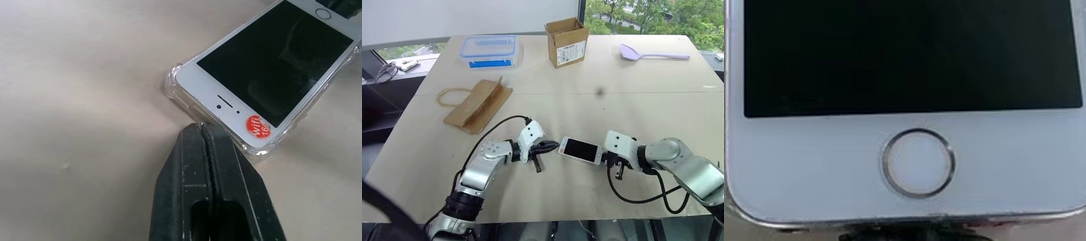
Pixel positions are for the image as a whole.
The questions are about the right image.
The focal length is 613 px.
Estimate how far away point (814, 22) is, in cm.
8.9
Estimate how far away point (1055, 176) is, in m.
0.09
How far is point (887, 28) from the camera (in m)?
0.09
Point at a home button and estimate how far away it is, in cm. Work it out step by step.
Pixel: (915, 164)
Edges: (882, 163), (952, 163)
Size in pixels = 952 - 882 = 70 px
Physical size: about 1.0 cm
Depth = focal length * physical size / size in pixels = 613 * 1.0 / 70 = 8.8 cm
